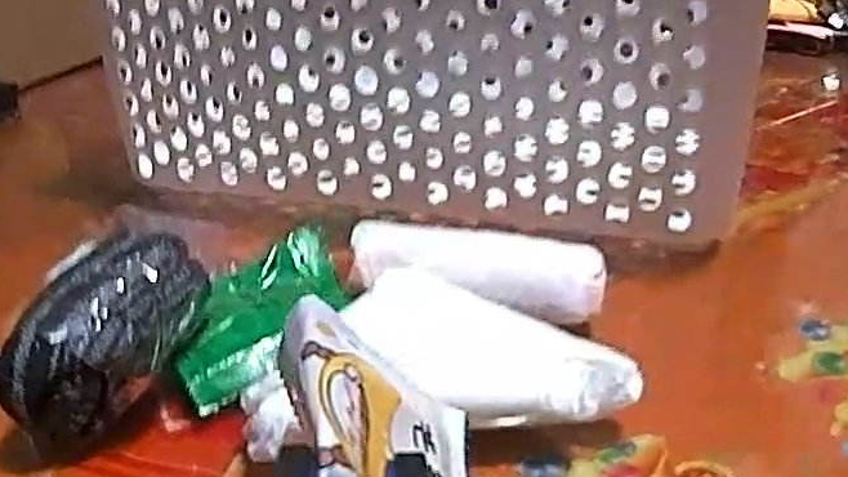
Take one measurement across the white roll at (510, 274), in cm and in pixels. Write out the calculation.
True size ≈ 7.8 cm
Edge pixels: (351, 248), (604, 290)
Size in the image = √((604 − 351)² + (290 − 248)²) = 256 px
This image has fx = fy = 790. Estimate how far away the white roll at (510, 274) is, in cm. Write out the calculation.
Depth = focal length × true size ÷ size in the image = 790 × 7.8 ÷ 256 = 24.1 cm
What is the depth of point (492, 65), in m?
0.261
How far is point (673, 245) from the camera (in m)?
0.279
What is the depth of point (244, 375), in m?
0.223
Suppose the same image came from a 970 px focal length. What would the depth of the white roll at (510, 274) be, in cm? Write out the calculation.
Depth = focal length × true size ÷ size in the image = 970 × 7.8 ÷ 256 = 29.6 cm
